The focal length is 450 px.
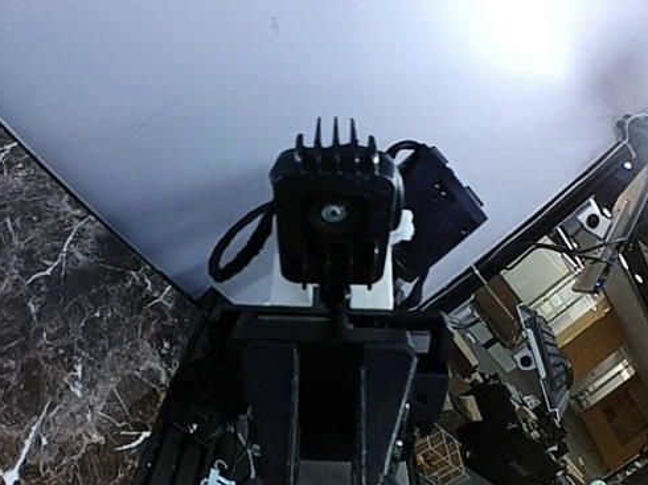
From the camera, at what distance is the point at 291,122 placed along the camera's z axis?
2.159 ft

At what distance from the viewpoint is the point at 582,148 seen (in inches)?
25.81

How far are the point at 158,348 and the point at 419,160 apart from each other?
475 millimetres

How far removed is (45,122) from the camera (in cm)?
65.5

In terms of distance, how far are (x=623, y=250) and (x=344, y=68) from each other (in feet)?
1.52

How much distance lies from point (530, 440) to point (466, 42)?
3298 mm

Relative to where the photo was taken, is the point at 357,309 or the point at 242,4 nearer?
the point at 357,309

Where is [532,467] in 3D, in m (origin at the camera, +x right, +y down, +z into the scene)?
(1.705, 1.804, 3.109)

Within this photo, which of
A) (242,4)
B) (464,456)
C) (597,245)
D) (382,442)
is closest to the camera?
(382,442)

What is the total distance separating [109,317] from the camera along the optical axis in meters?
0.54

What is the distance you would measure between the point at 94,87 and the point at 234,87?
0.770 ft

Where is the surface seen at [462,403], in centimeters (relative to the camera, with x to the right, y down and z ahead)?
(111.6, 128.4, 337.5)

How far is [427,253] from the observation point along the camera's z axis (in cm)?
24.1

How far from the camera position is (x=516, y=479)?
10.367 ft

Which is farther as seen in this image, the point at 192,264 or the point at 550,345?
the point at 192,264

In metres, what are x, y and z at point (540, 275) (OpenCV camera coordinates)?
(2.425, 0.357, 4.697)

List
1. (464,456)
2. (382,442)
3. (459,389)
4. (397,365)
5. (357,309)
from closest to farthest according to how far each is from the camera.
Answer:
(382,442)
(397,365)
(357,309)
(464,456)
(459,389)

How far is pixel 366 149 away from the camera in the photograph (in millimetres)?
131

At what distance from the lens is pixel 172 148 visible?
2.216 feet

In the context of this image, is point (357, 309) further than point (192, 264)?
No

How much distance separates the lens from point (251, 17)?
1.954ft

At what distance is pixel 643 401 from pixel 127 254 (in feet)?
19.87

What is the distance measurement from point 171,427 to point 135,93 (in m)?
0.49
